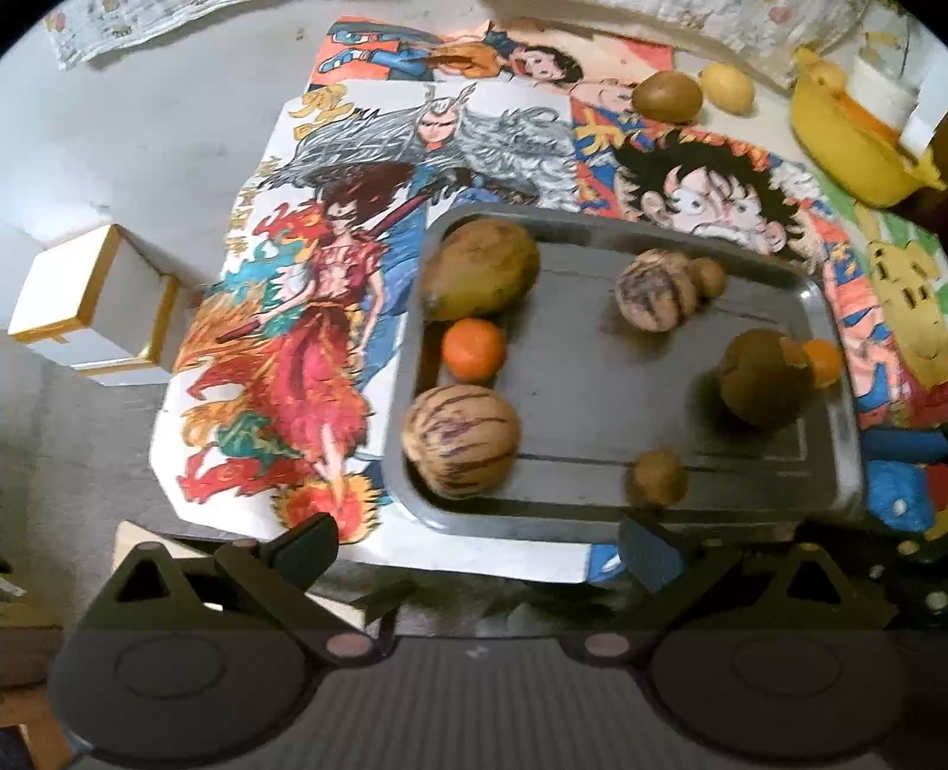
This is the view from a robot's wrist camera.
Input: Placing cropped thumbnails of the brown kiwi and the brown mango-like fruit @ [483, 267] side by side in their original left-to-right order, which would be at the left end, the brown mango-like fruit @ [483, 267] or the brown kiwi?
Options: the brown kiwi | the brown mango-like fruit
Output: the brown mango-like fruit
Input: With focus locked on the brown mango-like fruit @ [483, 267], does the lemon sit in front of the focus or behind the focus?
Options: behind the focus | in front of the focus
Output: behind the focus
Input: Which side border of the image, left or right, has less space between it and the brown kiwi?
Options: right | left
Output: right
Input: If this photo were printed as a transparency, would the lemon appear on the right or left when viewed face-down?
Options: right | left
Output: left
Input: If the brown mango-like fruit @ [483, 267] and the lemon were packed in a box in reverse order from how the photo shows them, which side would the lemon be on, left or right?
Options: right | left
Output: left
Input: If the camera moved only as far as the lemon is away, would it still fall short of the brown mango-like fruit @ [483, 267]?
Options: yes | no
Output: no
